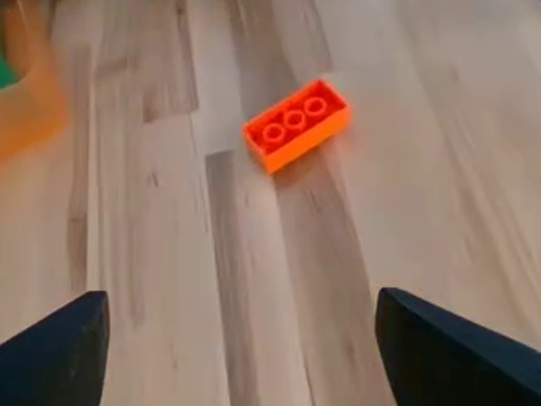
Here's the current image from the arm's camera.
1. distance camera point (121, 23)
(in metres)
0.441 metres.
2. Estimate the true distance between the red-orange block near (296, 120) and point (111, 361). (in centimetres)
19.1 centimetres.
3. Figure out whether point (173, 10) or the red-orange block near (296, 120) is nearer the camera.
The red-orange block near (296, 120).
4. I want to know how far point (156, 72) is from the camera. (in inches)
16.1 inches.
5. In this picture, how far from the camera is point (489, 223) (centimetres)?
32.0 centimetres.
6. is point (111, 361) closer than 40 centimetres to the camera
Yes.
